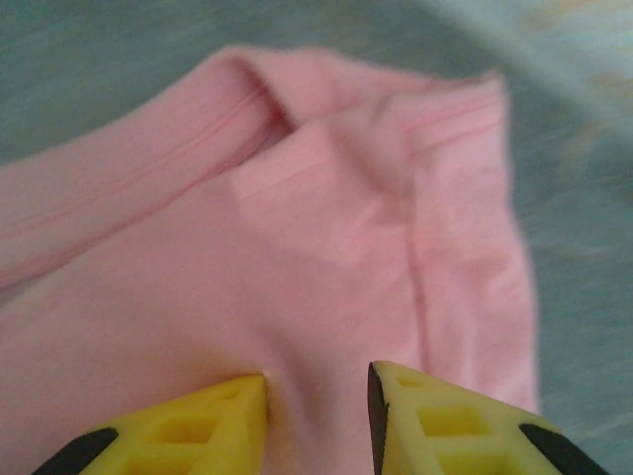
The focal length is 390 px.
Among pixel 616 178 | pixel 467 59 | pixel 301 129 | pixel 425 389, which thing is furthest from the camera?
pixel 616 178

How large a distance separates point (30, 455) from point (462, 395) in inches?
3.56

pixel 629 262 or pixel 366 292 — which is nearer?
pixel 366 292

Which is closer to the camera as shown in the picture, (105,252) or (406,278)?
(105,252)

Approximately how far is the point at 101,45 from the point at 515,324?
0.481 feet

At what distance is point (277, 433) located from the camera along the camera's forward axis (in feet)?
0.311

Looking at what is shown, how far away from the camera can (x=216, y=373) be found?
0.091 meters

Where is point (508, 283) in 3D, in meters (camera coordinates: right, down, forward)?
(0.066, 0.015, 0.130)

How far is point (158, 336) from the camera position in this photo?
0.285 feet

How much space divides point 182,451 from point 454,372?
0.296ft

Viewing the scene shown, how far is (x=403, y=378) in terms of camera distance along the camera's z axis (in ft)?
0.255

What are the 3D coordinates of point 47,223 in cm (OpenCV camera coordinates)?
(-5.7, -0.3, 8.3)

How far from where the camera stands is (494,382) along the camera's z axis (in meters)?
0.127

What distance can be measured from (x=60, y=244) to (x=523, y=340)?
14.2 centimetres

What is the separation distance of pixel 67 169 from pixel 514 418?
10.0 cm

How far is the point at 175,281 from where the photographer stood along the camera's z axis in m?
0.087

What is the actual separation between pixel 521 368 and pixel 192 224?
12.0cm

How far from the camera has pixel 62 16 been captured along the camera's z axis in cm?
8.7

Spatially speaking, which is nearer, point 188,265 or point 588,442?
point 188,265

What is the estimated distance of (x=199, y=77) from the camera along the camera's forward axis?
0.319 feet

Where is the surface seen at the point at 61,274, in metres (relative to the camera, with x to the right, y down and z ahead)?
(-0.054, 0.008, 0.083)

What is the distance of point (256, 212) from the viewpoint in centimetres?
9.2

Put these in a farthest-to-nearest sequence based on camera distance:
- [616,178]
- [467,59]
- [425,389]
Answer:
[616,178]
[467,59]
[425,389]
